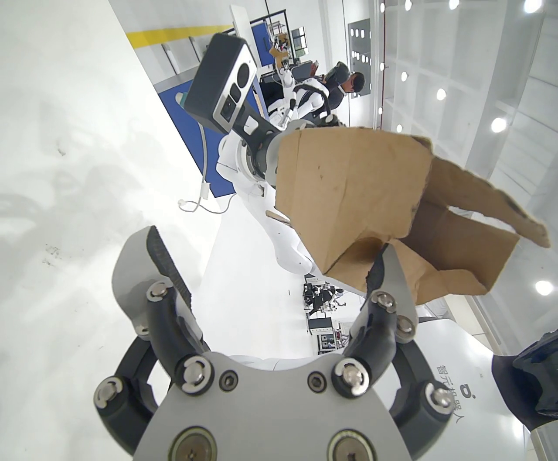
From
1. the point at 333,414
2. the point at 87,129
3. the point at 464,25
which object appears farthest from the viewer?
the point at 464,25

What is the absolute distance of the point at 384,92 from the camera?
6364 millimetres

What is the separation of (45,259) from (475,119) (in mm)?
6487

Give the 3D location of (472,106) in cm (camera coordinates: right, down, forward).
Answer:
(424.4, -274.1, 403.1)

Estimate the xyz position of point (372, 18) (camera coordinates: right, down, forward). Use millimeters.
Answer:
(2737, -5954, 5206)

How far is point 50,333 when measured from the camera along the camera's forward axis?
216mm

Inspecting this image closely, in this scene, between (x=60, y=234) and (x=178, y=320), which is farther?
(x=60, y=234)

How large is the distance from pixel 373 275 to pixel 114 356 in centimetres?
36.5

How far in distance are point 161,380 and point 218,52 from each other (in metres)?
0.468

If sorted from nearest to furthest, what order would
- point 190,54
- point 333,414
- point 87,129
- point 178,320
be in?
point 333,414 < point 178,320 < point 87,129 < point 190,54

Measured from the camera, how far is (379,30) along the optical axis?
5.382 metres

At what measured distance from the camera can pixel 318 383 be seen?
2.37 inches

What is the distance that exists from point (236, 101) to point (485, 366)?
0.529m

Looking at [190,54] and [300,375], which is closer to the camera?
[300,375]

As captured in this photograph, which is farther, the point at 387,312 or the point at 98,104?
the point at 98,104

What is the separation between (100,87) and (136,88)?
9.2 centimetres

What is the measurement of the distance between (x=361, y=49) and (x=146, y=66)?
6908mm

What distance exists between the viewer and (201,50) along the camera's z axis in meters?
2.278

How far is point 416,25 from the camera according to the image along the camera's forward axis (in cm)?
458.2

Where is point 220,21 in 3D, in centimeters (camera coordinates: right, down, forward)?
(-78.8, -328.2, 298.1)

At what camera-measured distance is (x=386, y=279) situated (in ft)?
0.304

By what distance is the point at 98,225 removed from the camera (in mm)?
294

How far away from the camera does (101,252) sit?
29.3cm
